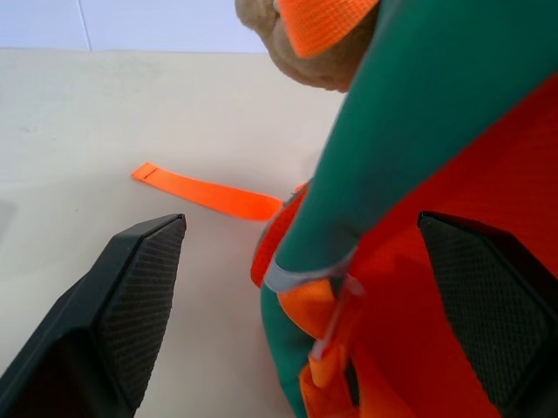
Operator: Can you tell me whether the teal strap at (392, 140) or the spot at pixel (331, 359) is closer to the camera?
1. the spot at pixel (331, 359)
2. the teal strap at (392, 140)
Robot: 2
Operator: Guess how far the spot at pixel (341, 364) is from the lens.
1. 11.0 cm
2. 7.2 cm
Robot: 1
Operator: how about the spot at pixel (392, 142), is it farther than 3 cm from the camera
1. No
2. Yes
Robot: 2
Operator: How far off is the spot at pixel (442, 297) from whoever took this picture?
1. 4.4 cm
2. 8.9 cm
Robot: 2
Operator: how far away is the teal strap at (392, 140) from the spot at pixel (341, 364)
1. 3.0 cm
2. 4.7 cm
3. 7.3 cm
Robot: 3
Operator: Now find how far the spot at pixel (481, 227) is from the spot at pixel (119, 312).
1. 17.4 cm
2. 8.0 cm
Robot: 2
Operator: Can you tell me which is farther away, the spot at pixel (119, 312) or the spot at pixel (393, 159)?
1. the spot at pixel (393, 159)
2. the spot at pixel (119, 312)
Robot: 1
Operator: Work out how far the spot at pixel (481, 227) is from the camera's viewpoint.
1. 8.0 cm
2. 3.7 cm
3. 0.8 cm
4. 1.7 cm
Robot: 1
